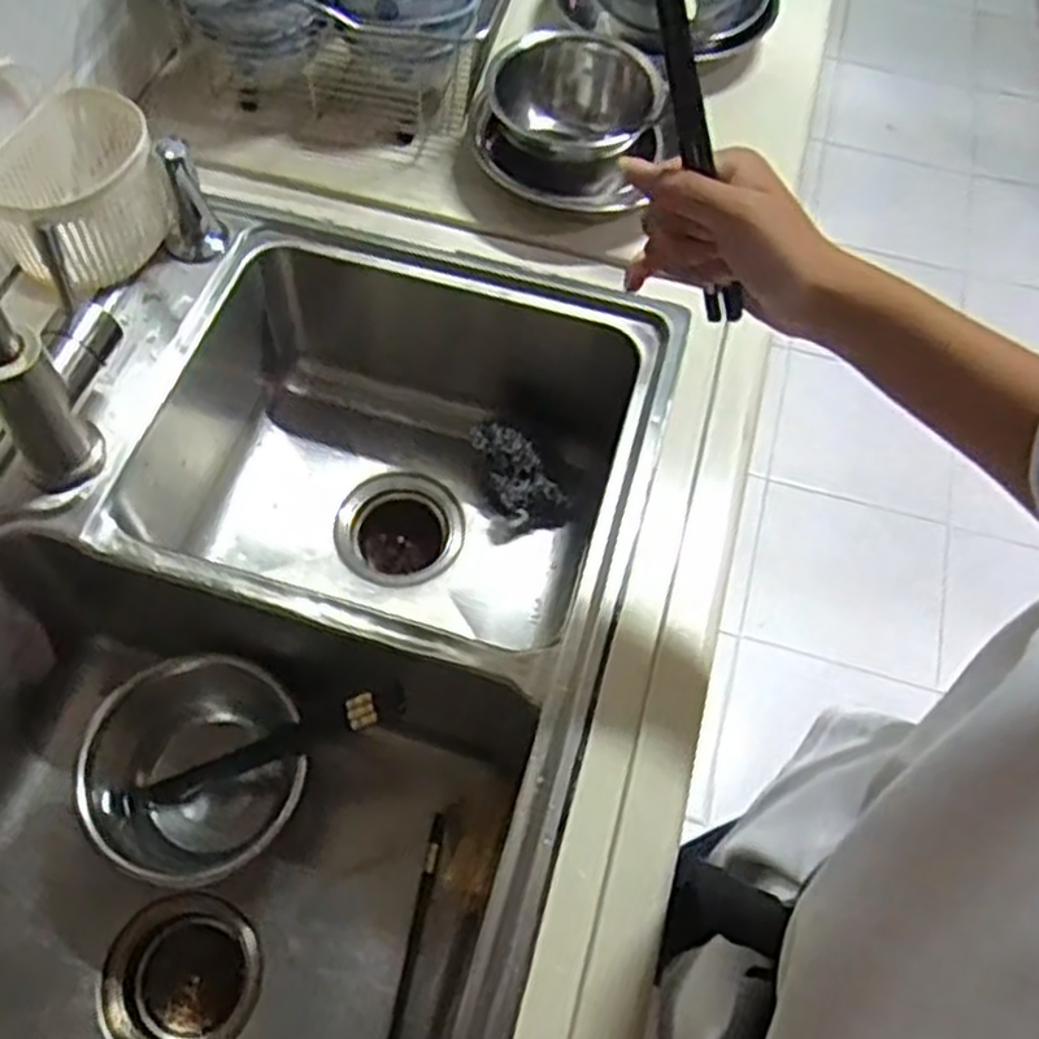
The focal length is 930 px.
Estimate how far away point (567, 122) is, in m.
0.713
